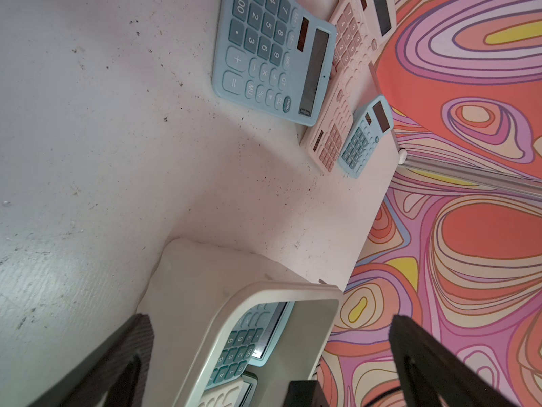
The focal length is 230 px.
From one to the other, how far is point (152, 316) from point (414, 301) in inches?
28.93

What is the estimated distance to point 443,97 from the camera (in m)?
0.476

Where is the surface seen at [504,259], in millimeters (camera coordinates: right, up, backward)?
(628, -140, -577)

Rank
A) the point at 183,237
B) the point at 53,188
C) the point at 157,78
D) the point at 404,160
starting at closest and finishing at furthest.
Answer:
the point at 53,188 < the point at 157,78 < the point at 183,237 < the point at 404,160

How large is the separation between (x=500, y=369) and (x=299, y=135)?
2.390 ft

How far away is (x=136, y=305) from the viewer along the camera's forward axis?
263mm

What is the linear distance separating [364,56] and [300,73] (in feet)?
0.576

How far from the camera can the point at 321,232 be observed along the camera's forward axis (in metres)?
0.508

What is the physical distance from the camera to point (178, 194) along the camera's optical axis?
255 millimetres

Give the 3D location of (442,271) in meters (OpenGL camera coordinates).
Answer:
(0.511, -0.190, -0.651)

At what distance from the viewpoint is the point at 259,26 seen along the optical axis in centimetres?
23.9

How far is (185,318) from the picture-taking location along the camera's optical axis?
0.588 ft

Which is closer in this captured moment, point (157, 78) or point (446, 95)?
point (157, 78)

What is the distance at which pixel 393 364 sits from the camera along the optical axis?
66.4 cm

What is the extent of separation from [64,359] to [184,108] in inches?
9.94

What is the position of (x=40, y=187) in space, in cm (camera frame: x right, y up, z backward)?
(-17.3, 1.2, -18.0)

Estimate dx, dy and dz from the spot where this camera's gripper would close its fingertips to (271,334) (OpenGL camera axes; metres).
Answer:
(-0.004, -0.131, -0.242)

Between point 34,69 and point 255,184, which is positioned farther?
point 255,184

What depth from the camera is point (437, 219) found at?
27.38 inches

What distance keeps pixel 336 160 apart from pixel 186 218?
32.2 cm

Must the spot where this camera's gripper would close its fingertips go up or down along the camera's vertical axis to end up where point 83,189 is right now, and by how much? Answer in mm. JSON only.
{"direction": "up", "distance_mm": 60}

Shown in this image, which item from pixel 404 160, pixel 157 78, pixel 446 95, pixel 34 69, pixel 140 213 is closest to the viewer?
pixel 34 69

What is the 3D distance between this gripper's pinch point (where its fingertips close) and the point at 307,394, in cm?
13.3

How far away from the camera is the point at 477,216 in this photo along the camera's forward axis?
0.636m

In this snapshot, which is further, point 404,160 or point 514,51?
point 404,160

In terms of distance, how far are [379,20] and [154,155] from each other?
0.399 m

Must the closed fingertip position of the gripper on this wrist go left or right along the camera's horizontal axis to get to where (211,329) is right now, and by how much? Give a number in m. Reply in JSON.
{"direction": "left", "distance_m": 0.044}
